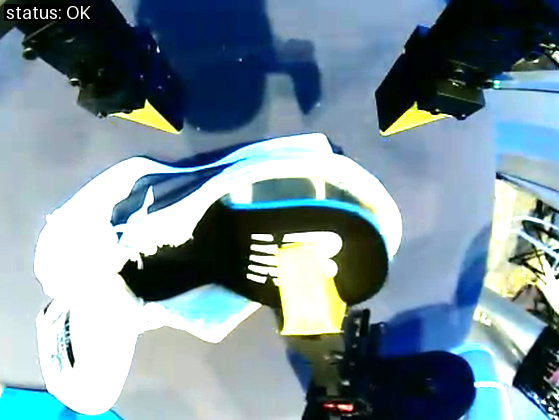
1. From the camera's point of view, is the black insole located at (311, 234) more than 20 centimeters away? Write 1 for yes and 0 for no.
0
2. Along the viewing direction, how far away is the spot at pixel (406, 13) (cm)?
20.3 centimeters, roughly.
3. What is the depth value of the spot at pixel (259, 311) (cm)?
About 26.6 centimeters from the camera.
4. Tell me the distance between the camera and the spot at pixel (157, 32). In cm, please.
I'd estimate 17.3 centimeters.
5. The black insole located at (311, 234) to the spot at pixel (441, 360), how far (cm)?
I get 12.2 centimeters.
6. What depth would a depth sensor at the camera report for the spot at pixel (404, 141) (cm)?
That's 24.3 centimeters.
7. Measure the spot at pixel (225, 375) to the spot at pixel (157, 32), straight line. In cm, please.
Approximately 37.6 centimeters.
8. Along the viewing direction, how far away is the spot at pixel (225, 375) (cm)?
Somewhere near 28.7 centimeters.
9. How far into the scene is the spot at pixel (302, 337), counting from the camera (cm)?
It's about 11.0 centimeters away.
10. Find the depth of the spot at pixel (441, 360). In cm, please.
Its depth is about 12.7 centimeters.
